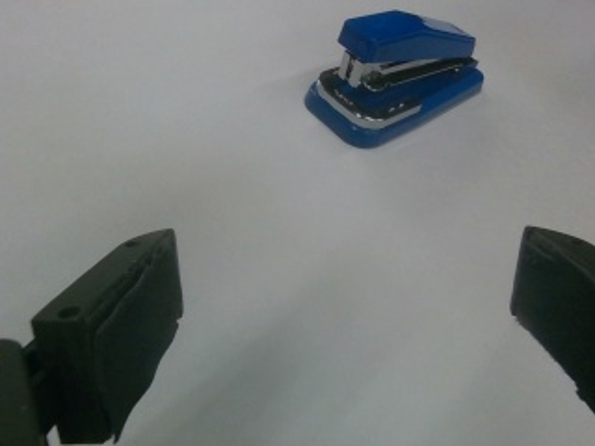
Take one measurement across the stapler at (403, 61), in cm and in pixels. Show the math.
Real size ≈ 10.3 cm
Edge pixels: (313, 111), (459, 30)
Size in pixels = √((459 - 313)² + (111 - 30)²) = 167 px
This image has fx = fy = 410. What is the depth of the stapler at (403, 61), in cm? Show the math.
Distance from the camera = focal length × real size / size in pixels = 410 × 10.3 / 167 = 25.3 cm
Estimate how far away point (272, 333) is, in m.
0.15
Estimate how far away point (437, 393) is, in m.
0.15
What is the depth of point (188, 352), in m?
0.14
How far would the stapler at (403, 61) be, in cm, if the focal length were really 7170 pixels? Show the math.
Distance from the camera = focal length × real size / size in pixels = 7170 × 10.3 / 167 = 442.2 cm
